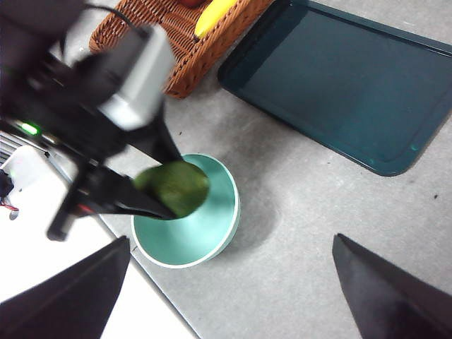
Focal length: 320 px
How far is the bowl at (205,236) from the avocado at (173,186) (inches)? Around 4.3 in
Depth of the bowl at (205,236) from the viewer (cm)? Around 35.6 cm
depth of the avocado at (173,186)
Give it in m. Around 0.269 m
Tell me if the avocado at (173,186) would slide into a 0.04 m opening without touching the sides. No
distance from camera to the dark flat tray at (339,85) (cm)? Around 37.5 cm
